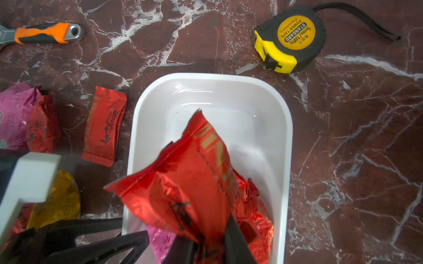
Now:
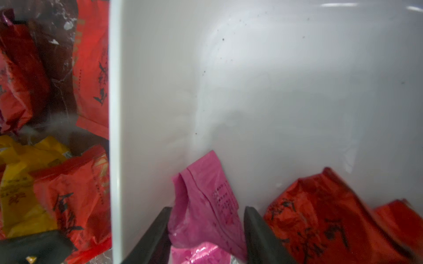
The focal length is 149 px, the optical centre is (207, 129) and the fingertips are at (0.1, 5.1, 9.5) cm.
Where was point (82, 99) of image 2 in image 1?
[90, 141]
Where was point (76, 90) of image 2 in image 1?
[87, 135]
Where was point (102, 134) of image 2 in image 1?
[102, 162]
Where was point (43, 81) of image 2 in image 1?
[58, 129]
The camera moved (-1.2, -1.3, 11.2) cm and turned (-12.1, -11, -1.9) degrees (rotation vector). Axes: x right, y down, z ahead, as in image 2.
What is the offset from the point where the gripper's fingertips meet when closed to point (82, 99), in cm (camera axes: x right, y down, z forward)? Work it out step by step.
Same point in image 1: (90, 141)
Lens distortion: small
Corrected for the turn = (90, 141) rotated by (12.1, 11, 1.9) degrees = (130, 107)
Shift in x = 130 - 82 = 48 px
Pixels from centre = 130 - 207 = -77 px
Depth = (focal length · move right - pixels from centre · move ahead) / shift = (149 · (-1.2) - (-77) · 11.2) / 48 = (-178.8 - (-862.4)) / 48 = 683.6 / 48 = 14.2 cm
Right of the camera ≈ -12.0 cm
Down from the camera ≈ -2.7 cm
From the fingertips = (right, down, depth) - fingertips = (-12.0, -2.7, 14.2) - (0.1, 5.1, 9.5) = (-12.1, -7.8, 4.7) cm
Between the fingers? no
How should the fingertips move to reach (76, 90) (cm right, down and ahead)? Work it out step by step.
Same point in image 1: (87, 135)
Lens distortion: small
Corrected for the turn = (87, 135) rotated by (12.1, 11, 1.9) degrees = (127, 101)
Shift in x = 127 - 76 = 51 px
Pixels from centre = 127 - 207 = -80 px
Depth = (focal length · move right - pixels from centre · move ahead) / shift = (149 · (-1.2) - (-80) · 11.2) / 51 = (-178.8 - (-896)) / 51 = 717.2 / 51 = 14.1 cm
Right of the camera ≈ -12.5 cm
Down from the camera ≈ -3.5 cm
From the fingertips = (right, down, depth) - fingertips = (-12.5, -3.5, 14.1) - (0.1, 5.1, 9.5) = (-12.6, -8.6, 4.6) cm
Between the fingers? no
